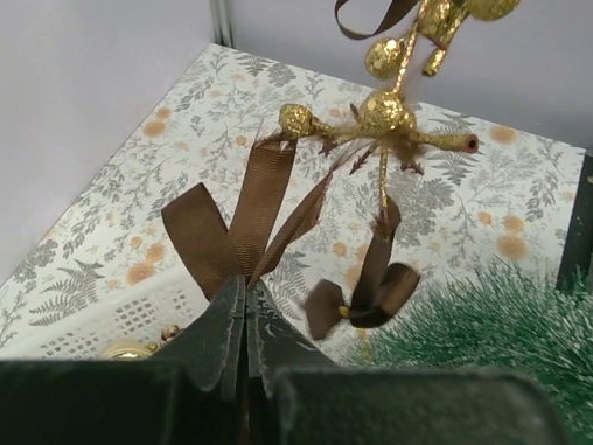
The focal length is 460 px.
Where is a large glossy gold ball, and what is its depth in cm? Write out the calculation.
Pixel: (382, 111)
Edge pixels: (369, 125), (397, 97)
Size in the image = sqrt((397 - 369)^2 + (125 - 97)^2) = 40 px
Real size: about 1.2 cm
Depth = focal length * real size / size in the image = 460 * 1.2 / 40 = 13.8 cm
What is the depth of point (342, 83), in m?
0.844
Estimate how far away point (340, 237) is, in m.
0.671
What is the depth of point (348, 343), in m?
0.575
